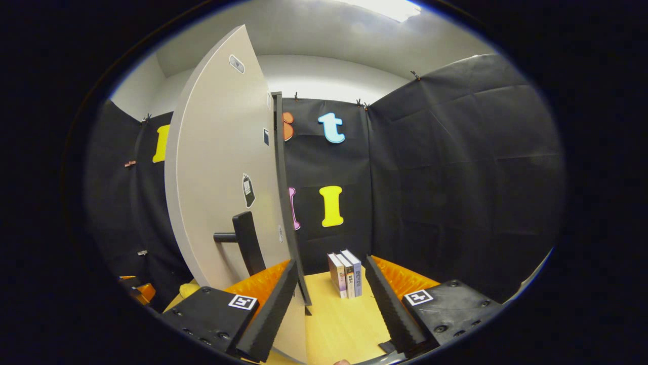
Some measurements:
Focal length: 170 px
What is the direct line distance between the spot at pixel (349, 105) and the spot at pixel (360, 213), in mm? ~921 mm
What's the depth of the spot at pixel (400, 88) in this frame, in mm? ~741 mm
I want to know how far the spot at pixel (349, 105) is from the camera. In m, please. ~1.115 m
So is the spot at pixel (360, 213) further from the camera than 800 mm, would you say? Yes
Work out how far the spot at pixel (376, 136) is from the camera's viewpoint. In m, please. ~1.040 m
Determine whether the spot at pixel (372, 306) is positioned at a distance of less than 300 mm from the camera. No
